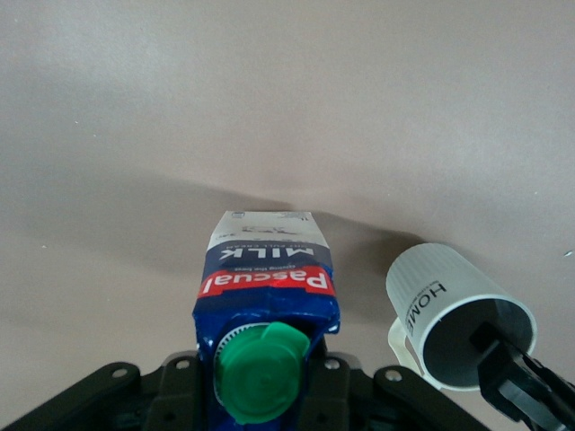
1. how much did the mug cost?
can't tell from the photo
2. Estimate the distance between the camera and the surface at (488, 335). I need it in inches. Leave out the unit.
10
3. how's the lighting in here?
it's fairly dim and soft, with shadows falling on the plain surface.
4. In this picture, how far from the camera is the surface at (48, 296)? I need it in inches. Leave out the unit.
14
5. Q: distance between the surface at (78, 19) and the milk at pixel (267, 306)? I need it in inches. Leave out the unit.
12
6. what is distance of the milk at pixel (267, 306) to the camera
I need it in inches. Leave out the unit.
5
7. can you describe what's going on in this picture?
a blue and white pascual milk carton with a green cap is at the bottom of the view, between the black parts of a gripper. to its right, a white mug with black lettering is tipped so its dark inside shows, with another black gripper part at its rim. the background is a plain greyish-beige surface.
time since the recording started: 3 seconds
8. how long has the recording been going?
it's been going for 3 seconds.
